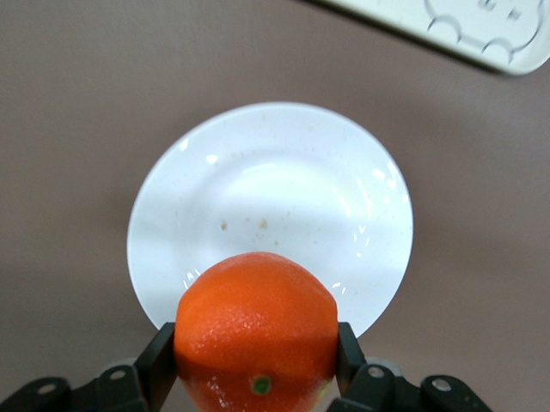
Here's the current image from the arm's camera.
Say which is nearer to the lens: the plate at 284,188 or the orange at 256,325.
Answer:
The orange
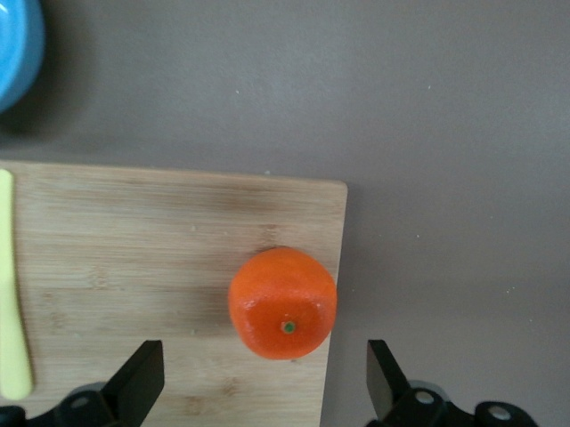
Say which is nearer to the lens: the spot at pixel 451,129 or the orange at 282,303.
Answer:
The orange at 282,303
